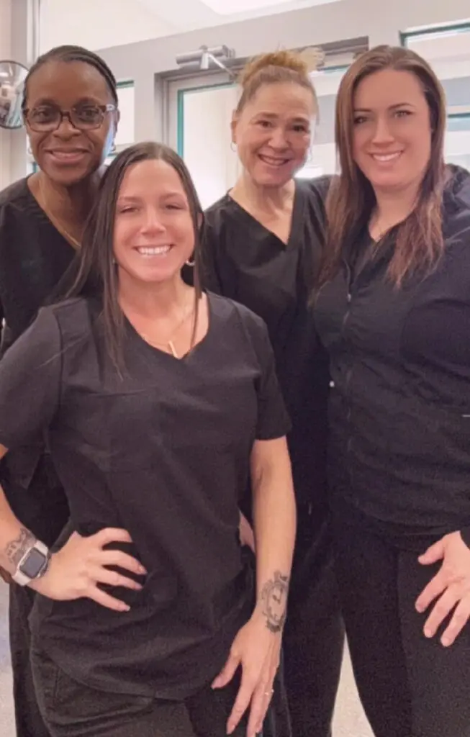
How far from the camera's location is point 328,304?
4.46ft

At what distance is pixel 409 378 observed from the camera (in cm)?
121

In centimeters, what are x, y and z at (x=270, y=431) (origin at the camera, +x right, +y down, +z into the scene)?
(6, 10, 124)

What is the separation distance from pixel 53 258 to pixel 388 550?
32.2 inches

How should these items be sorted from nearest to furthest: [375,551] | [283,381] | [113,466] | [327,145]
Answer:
[113,466], [375,551], [283,381], [327,145]

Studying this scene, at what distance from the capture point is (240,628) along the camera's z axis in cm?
117

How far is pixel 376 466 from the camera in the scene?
125 cm

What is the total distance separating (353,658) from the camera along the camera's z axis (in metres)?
1.37

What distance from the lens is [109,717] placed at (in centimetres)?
109

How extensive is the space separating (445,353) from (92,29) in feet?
10.0

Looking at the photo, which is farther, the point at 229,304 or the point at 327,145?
the point at 327,145

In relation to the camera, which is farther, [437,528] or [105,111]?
[105,111]

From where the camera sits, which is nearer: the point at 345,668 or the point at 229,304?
the point at 229,304

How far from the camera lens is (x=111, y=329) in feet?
3.65

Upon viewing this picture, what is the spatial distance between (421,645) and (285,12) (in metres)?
2.64

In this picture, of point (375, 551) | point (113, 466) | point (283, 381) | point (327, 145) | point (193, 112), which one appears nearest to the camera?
point (113, 466)

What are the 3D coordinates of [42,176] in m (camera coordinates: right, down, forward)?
(-0.38, -0.38, 1.50)

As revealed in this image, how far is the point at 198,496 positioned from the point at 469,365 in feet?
1.57

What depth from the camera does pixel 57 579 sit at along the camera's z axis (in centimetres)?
112

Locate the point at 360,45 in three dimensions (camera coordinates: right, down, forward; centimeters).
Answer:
(50, -128, 298)

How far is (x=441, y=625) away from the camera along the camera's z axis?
3.89 ft

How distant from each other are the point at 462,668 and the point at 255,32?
2755 millimetres

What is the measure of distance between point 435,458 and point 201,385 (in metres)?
0.39
